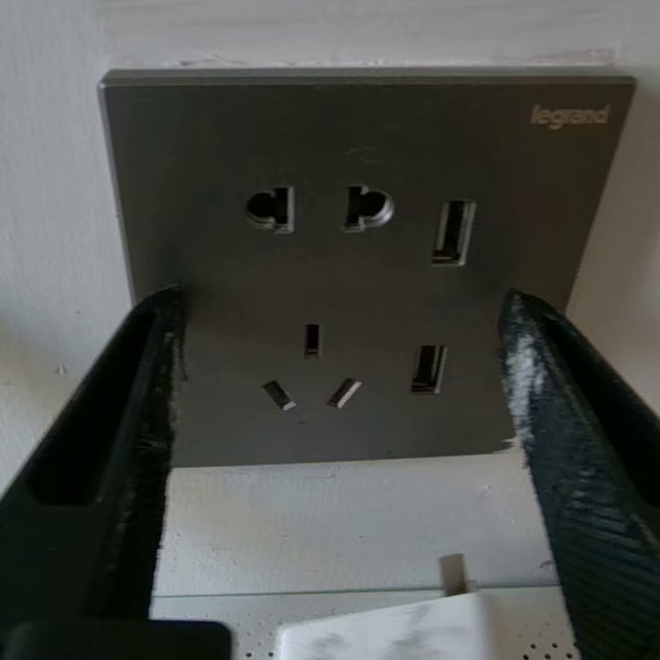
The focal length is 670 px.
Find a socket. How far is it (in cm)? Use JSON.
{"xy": [315, 182], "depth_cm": 10.4}
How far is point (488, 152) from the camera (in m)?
0.105
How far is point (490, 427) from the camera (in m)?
0.146
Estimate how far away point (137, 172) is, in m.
0.107
